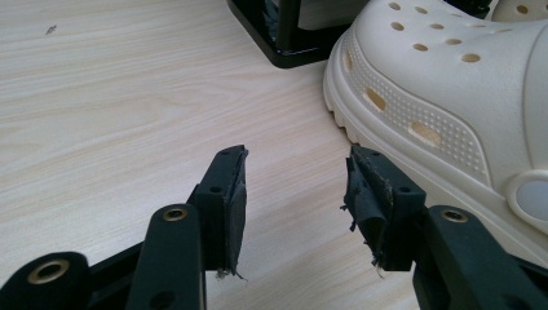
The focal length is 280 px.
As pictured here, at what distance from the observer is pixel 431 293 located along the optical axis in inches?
2.61

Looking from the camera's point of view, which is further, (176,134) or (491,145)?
(176,134)

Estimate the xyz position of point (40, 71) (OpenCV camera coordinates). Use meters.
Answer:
(-0.183, -0.066, 0.218)

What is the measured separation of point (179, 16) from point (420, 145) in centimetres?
25.7

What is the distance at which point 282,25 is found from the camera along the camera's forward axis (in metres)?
0.218

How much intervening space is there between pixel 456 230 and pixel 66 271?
8.3 cm

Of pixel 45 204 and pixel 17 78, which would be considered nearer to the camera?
pixel 45 204

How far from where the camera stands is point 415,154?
15.8 centimetres

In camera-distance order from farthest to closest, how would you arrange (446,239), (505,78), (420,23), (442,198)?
(420,23)
(442,198)
(505,78)
(446,239)

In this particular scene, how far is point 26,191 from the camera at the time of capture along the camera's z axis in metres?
0.157

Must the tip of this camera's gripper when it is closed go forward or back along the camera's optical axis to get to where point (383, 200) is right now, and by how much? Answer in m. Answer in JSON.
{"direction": "back", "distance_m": 0.033}

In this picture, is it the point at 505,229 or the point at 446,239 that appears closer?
the point at 446,239

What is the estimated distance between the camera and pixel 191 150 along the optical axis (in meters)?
0.182

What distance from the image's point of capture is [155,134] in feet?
0.617

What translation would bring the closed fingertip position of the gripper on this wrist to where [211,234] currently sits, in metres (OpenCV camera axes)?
(-0.026, 0.014, -0.039)

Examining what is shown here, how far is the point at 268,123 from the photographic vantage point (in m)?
0.202

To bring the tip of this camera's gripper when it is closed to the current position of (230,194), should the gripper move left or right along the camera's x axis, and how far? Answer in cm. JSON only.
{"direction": "left", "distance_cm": 2.2}

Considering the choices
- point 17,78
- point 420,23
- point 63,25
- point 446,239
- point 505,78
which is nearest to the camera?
point 446,239

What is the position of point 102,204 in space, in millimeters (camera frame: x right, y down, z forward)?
(-96, 28, 156)

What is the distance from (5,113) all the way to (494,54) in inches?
11.62

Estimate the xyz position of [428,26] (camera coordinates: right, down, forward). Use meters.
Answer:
(0.097, -0.081, 0.175)

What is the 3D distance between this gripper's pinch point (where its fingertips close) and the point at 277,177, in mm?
62

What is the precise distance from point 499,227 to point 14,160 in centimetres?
26.9

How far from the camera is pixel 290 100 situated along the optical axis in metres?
0.218

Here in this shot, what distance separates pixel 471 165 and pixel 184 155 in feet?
0.526

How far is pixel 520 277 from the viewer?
5.1cm
